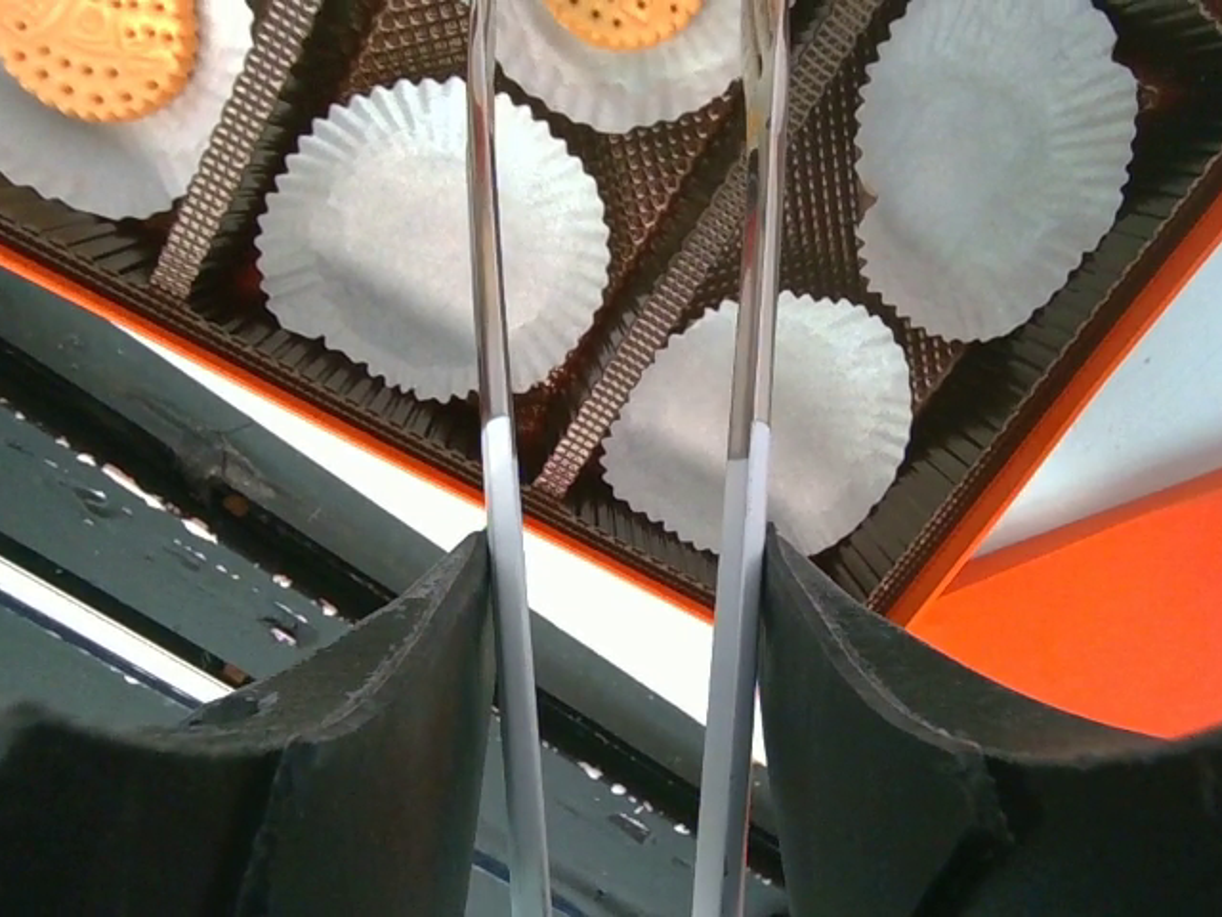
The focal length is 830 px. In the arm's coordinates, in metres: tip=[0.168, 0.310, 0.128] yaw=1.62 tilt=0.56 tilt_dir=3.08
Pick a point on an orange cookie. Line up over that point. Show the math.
Orange cookie: pixel (98, 56)
Going straight down, the gripper lands at: (611, 433)
Error right in the picture: about -0.125 m
Error up in the picture: about 0.091 m
Picture right, in the arm's axes = (cos(yaw), sin(yaw)) = (cos(1.62), sin(1.62)) = (-0.049, 0.999)
Picture up, in the arm's axes = (-sin(yaw), cos(yaw)) = (-0.999, -0.049)
Move = error right * picture right + error up * picture up = -0.125 * (-0.049, 0.999) + 0.091 * (-0.999, -0.049) = (-0.085, -0.129) m
Goal = tip + move = (0.168, 0.310) + (-0.085, -0.129) = (0.083, 0.181) m
Length of the move = sqrt((-0.085)^2 + (-0.129)^2) = 0.154 m
Already lined up (within 0.02 m)? 0.154 >= 0.02, so no
